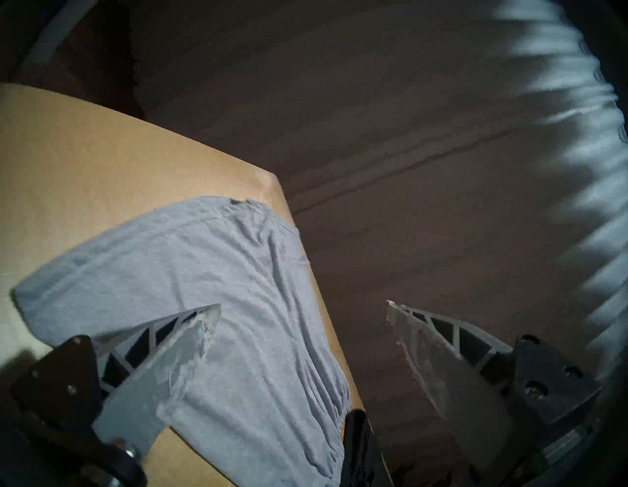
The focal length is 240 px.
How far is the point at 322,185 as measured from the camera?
1072 millimetres

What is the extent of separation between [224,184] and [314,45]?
3.438ft

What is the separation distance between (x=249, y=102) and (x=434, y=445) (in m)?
2.067

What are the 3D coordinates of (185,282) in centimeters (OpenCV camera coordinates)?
(-10.5, 3.4, 19.5)

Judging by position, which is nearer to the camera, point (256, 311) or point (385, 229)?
point (256, 311)

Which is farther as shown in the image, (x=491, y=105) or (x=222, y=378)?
(x=491, y=105)

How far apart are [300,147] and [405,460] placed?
182.3cm

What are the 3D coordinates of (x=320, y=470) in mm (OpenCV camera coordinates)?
(14, 302, 268)

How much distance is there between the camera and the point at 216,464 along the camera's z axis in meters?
0.147

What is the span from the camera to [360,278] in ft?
3.634

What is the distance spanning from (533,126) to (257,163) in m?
1.295

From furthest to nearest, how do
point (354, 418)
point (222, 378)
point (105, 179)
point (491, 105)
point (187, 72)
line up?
1. point (187, 72)
2. point (491, 105)
3. point (354, 418)
4. point (222, 378)
5. point (105, 179)

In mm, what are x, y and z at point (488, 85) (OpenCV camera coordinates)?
(797, -695, 884)

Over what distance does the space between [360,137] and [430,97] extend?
350 millimetres

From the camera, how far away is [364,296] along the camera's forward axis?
1115 millimetres

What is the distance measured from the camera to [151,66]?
1.122 metres

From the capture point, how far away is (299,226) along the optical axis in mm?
1118

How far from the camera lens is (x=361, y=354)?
114.5cm

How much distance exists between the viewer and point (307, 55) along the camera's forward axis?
98.5cm

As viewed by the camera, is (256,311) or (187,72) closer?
(256,311)

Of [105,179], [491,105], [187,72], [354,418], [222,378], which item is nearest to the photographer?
[105,179]

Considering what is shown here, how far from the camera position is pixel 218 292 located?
229 mm

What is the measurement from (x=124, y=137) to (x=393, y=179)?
100.7cm
